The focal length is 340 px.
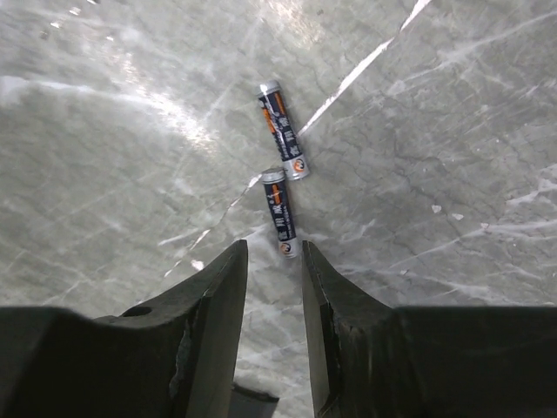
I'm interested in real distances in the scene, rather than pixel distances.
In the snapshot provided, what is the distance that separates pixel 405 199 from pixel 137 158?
12.8 centimetres

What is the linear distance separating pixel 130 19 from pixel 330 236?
0.427 feet

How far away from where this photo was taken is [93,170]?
169mm

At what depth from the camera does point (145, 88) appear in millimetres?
152

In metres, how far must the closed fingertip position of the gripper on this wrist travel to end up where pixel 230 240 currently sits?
0.03

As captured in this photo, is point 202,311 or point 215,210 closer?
point 202,311

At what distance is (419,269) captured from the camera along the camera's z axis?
0.551ft

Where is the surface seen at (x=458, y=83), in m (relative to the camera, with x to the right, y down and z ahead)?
(0.071, -0.050, 0.138)

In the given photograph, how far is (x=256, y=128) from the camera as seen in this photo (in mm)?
153

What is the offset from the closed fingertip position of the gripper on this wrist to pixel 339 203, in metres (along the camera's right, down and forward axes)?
(0.031, -0.020, 0.012)

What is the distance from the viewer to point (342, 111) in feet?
0.48

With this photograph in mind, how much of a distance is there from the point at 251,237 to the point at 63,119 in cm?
10.5

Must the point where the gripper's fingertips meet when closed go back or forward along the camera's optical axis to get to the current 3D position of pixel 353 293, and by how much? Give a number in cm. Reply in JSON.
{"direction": "back", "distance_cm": 6.1}

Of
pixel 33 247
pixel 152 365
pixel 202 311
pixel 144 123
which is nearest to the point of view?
pixel 152 365

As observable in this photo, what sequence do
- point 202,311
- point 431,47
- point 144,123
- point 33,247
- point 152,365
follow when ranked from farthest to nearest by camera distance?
point 33,247 → point 144,123 → point 431,47 → point 202,311 → point 152,365

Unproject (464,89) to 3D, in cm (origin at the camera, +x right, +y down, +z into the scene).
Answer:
(7.3, -4.8, 13.9)

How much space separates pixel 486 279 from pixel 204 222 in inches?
5.60

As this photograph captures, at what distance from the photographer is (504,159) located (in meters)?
0.15

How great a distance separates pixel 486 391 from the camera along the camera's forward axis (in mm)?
29

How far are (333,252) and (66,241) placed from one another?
0.471 ft

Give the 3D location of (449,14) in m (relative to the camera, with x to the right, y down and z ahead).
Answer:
(0.064, -0.074, 0.131)

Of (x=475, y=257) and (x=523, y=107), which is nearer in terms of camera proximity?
(x=523, y=107)

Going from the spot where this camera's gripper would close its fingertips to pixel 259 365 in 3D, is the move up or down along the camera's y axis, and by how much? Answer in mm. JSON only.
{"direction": "down", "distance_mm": 74}

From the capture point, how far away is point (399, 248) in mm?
165

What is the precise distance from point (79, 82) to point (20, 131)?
4.3cm

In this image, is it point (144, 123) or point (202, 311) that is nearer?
point (202, 311)

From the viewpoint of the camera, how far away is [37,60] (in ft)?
0.50
